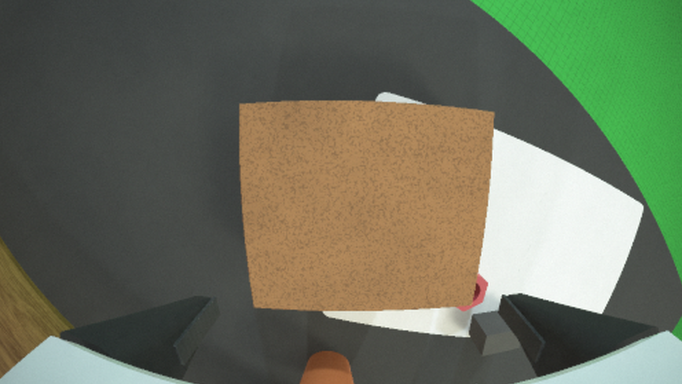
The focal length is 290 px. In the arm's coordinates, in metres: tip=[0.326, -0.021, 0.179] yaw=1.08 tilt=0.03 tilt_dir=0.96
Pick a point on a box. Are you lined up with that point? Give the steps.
Box: pixel (363, 204)
Spot straight below the gripper: (353, 229)
Error right in the picture ≈ 0.006 m
Error up in the picture ≈ 0.016 m
Picture right, in the arm's axes = (cos(yaw), sin(yaw)) = (cos(1.08), sin(1.08)) = (0.471, 0.882)
Picture up, in the arm's axes = (-sin(yaw), cos(yaw)) = (-0.882, 0.471)
Move = error right × picture right + error up × picture up = 0.006 × (0.471, 0.882) + 0.016 × (-0.882, 0.471) = (-0.011, 0.013) m
Target = tip + move = (0.326, -0.021) + (-0.011, 0.013) = (0.315, -0.008) m
Distance to move = √((-0.011)² + 0.013²) = 0.017 m
Lined up (within 0.02 m)? 0.017 < 0.02, so yes
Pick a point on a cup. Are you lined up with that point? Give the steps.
Cup: pixel (327, 379)
Spot straight below the gripper: (353, 229)
Error right in the picture ≈ -0.027 m
Error up in the picture ≈ -0.160 m
Picture right, in the arm's axes = (cos(yaw), sin(yaw)) = (cos(1.08), sin(1.08)) = (0.471, 0.882)
Picture up, in the arm's axes = (-sin(yaw), cos(yaw)) = (-0.882, 0.471)
Move = error right × picture right + error up × picture up = -0.027 × (0.471, 0.882) + (-0.160) × (-0.882, 0.471) = (0.128, -0.099) m
Target = tip + move = (0.326, -0.021) + (0.128, -0.099) = (0.454, -0.120) m
Distance to move = √(0.128² + (-0.099)²) = 0.162 m
Lined up (within 0.02 m)? 0.162 ≥ 0.02, so no
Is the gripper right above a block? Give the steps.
Block: pixel (491, 333)
Spot straight below the gripper: (353, 229)
Error right in the picture ≈ 0.139 m
Error up in the picture ≈ -0.126 m
Picture right, in the arm's axes = (cos(yaw), sin(yaw)) = (cos(1.08), sin(1.08)) = (0.471, 0.882)
Picture up, in the arm's axes = (-sin(yaw), cos(yaw)) = (-0.882, 0.471)
Move = error right × picture right + error up × picture up = 0.139 × (0.471, 0.882) + (-0.126) × (-0.882, 0.471) = (0.177, 0.063) m
Target = tip + move = (0.326, -0.021) + (0.177, 0.063) = (0.503, 0.042) m
Distance to move = √(0.177² + 0.063²) = 0.188 m
Lined up (within 0.02 m)? 0.188 ≥ 0.02, so no
